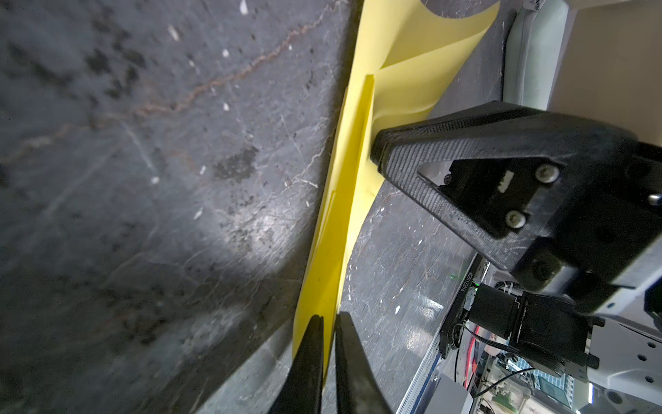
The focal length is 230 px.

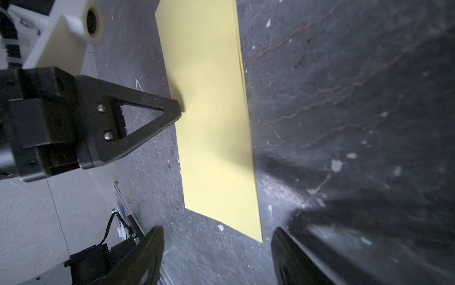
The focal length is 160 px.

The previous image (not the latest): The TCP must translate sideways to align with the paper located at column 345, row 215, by 8 mm to the right.
